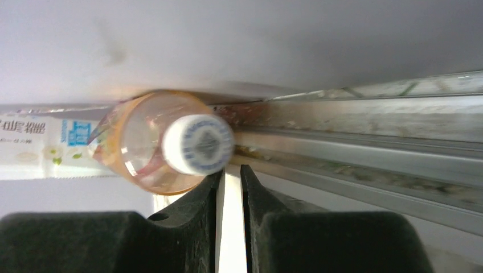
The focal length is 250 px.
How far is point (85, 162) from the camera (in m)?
0.244
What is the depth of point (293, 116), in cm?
17.8
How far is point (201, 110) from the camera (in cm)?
15.6
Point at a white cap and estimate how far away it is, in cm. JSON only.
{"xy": [196, 144], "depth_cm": 12.3}
